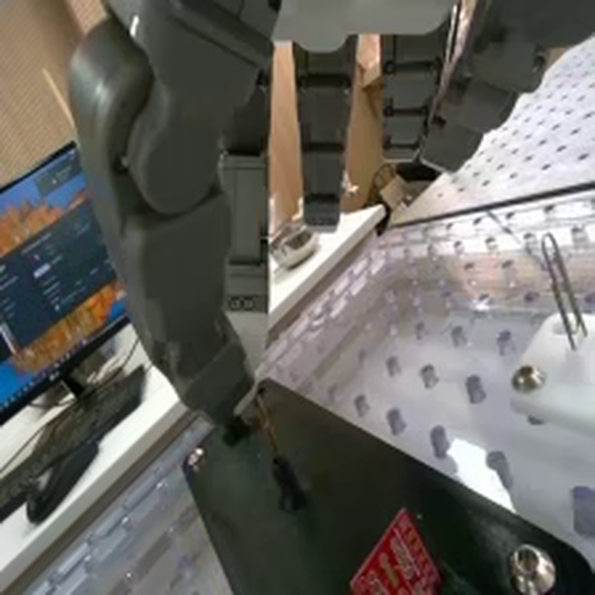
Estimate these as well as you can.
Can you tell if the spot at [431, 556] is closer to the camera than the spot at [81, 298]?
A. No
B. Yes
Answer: B
